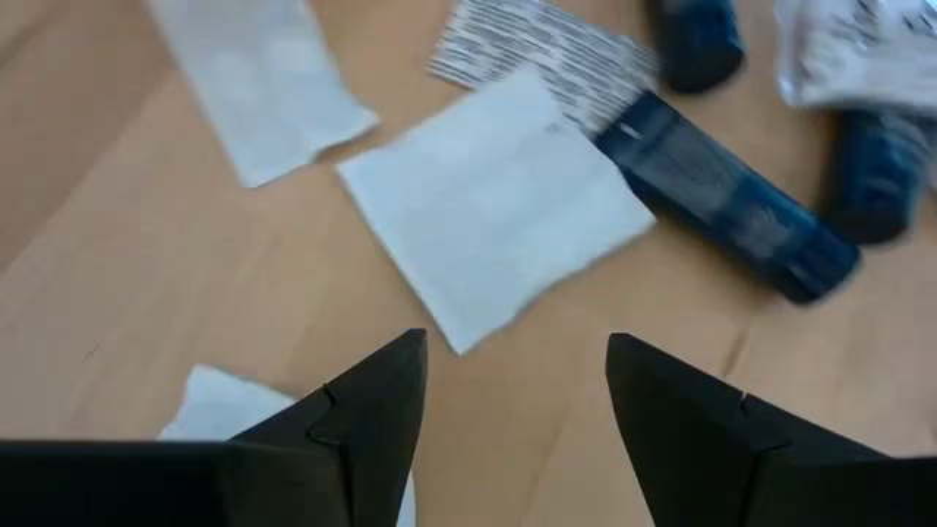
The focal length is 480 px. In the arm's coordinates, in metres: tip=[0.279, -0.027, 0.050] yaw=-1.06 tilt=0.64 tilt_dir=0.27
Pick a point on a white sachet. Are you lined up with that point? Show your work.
White sachet: pixel (495, 205)
Where the gripper would land if lowered vertically: (474, 366)
Gap right in the image ~ 0.008 m
Gap up in the image ~ 0.059 m
Image right, in the arm's axes = (cos(yaw), sin(yaw)) = (cos(-1.06), sin(-1.06)) = (0.489, -0.872)
Image up, in the arm's axes = (-sin(yaw), cos(yaw)) = (0.872, 0.489)
Move = gap right * image right + gap up * image up = 0.008 * (0.489, -0.872) + 0.059 * (0.872, 0.489) = (0.055, 0.022) m
Target = tip + move = (0.279, -0.027) + (0.055, 0.022) = (0.334, -0.005) m
Length of the move = sqrt(0.055**2 + 0.022**2) = 0.059 m
Lined up (within 0.02 m)? 0.059 >= 0.02, so no
